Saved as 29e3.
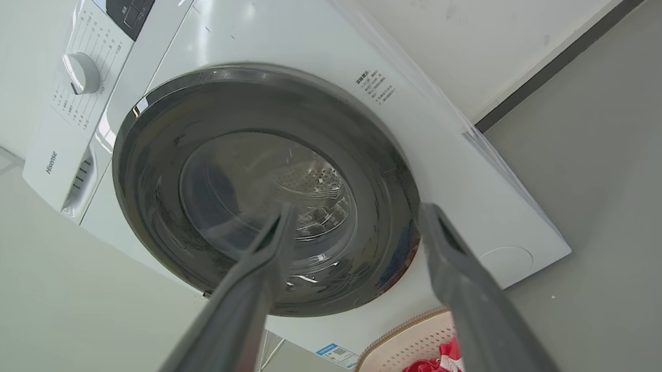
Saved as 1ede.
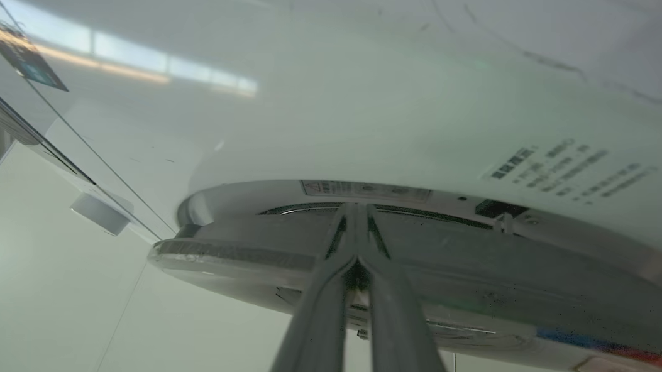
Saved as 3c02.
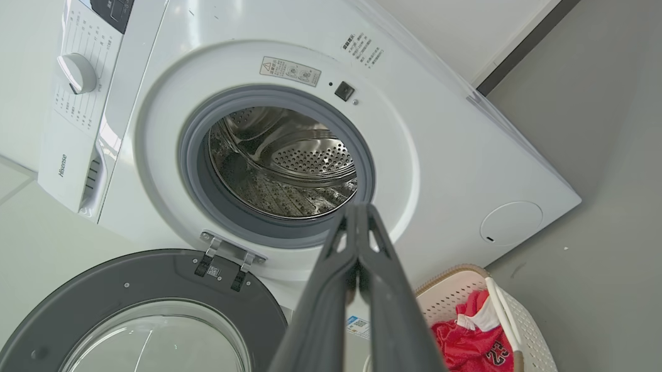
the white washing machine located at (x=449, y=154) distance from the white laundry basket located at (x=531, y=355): 304 mm.
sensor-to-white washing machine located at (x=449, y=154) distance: 480 mm.
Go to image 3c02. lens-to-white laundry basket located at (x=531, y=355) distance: 386 mm.
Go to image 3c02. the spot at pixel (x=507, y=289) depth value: 594 mm.
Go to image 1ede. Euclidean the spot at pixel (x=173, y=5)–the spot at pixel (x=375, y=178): 91 mm.
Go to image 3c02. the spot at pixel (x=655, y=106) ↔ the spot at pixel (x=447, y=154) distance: 420 mm.
